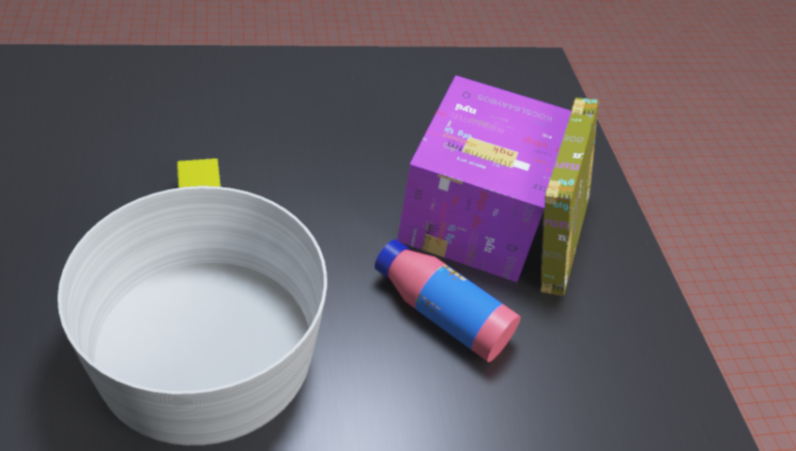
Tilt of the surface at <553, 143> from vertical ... 90°
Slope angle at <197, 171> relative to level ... 0°
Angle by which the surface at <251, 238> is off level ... 84°
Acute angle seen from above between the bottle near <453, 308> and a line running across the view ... 39°
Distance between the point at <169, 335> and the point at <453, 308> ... 21.5 centimeters
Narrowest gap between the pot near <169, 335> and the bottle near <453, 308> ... 6.2 centimeters
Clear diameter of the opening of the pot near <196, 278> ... 17.1 centimeters
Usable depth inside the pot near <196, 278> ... 7.9 centimeters
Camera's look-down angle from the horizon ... 47°
